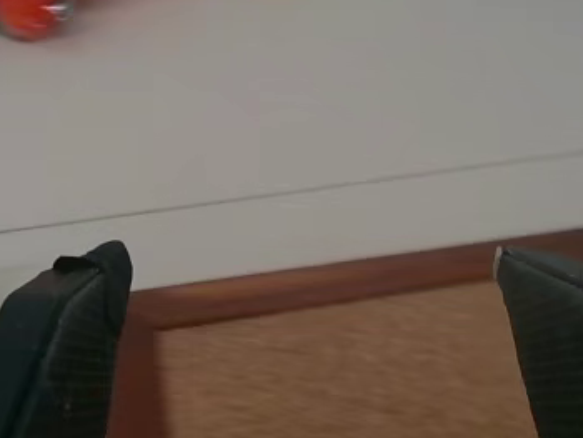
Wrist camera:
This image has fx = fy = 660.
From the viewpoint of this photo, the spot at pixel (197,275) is 252mm away.
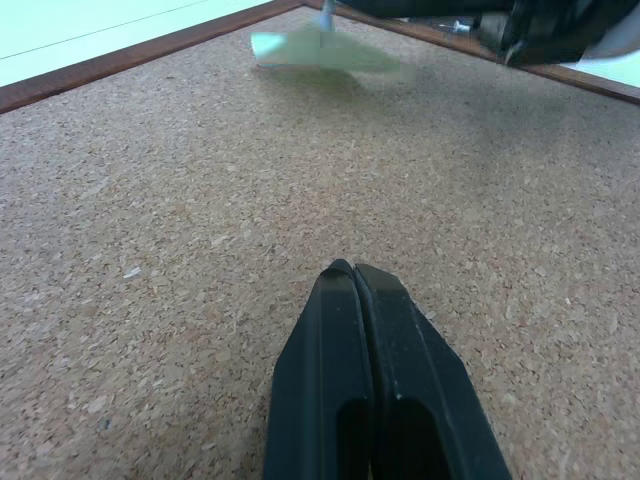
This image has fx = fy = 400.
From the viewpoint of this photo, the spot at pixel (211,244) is 118mm away.
